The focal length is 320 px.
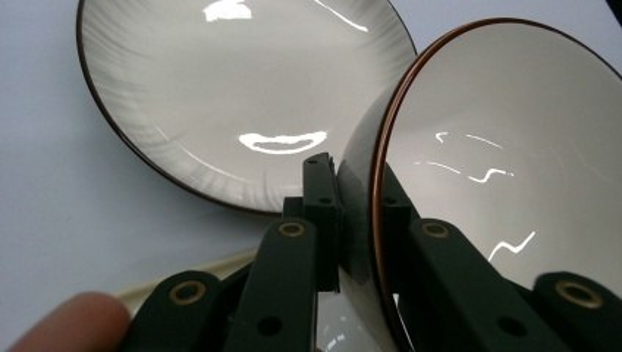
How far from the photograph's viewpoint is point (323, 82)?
203 millimetres

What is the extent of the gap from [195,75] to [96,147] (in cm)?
6.2

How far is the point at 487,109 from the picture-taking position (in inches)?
4.82

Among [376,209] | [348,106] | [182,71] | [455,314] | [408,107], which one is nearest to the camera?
[455,314]

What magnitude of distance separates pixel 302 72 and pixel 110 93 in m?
0.107

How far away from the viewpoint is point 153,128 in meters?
0.149

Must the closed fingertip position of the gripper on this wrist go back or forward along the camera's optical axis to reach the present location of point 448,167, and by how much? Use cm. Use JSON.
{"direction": "forward", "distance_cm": 2.5}

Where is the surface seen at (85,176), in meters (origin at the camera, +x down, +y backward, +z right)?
(0.000, -0.148, -0.106)

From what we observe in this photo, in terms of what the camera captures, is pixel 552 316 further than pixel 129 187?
No

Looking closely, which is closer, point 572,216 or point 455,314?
point 455,314

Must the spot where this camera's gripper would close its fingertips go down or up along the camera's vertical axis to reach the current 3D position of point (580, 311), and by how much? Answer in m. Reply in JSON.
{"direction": "down", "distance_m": 0.020}

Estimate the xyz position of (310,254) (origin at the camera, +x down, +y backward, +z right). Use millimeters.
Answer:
(16, -64, 0)

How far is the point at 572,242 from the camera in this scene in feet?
0.434

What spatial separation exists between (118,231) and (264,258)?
11.6 cm

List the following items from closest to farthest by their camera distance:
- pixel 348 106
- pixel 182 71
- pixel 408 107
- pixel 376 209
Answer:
pixel 376 209 → pixel 408 107 → pixel 182 71 → pixel 348 106

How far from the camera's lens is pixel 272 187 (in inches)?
6.65

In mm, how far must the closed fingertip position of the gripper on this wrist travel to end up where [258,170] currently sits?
70

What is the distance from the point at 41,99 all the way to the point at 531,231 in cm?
23.4

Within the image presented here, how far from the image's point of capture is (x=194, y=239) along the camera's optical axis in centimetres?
15.6

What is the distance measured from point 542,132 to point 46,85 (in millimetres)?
224

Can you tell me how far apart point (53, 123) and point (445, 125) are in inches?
7.02

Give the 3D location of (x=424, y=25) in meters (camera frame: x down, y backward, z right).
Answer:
(-0.126, -0.265, 0.095)

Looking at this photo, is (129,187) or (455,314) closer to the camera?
(455,314)

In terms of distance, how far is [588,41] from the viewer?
353 mm

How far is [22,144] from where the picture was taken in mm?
143

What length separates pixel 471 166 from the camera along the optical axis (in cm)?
13.6

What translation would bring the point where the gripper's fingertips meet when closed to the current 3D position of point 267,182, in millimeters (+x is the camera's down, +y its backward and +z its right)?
(1, -58, -33)
